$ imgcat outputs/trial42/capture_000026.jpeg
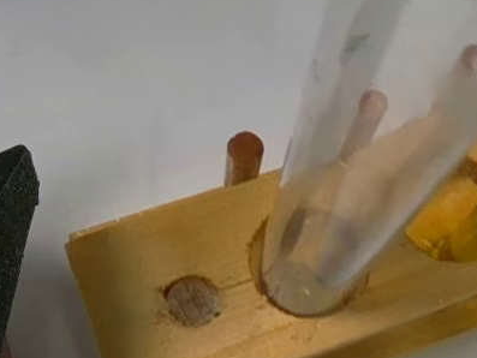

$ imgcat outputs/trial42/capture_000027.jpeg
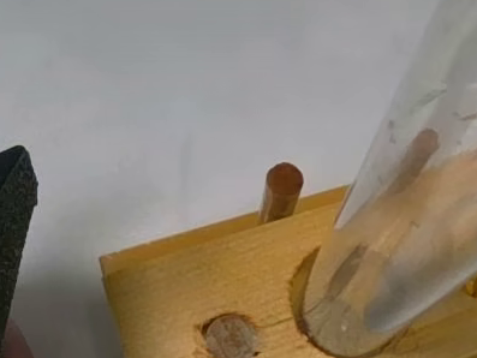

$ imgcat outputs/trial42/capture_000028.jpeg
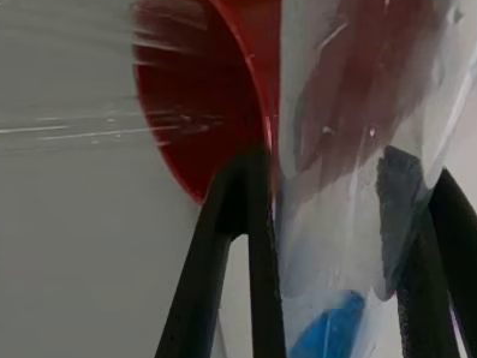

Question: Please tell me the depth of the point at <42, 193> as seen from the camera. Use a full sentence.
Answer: The camera sees the point at <42, 193> at a depth of 434mm.

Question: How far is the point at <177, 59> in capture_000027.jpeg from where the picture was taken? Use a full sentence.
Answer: The distance between the camera and the point at <177, 59> in capture_000027.jpeg comes out to 258mm.

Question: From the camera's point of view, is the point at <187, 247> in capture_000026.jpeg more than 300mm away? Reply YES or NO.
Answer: NO.

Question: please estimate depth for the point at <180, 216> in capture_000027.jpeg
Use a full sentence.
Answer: The point at <180, 216> in capture_000027.jpeg is at a depth of 236mm.

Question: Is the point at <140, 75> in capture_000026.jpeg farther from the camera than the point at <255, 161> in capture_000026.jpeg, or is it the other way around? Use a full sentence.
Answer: Of the point at <140, 75> in capture_000026.jpeg and the point at <255, 161> in capture_000026.jpeg, the one with the larger depth is the point at <140, 75> in capture_000026.jpeg.

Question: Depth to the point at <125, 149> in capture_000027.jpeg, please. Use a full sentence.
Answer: The depth of the point at <125, 149> in capture_000027.jpeg is 244mm.

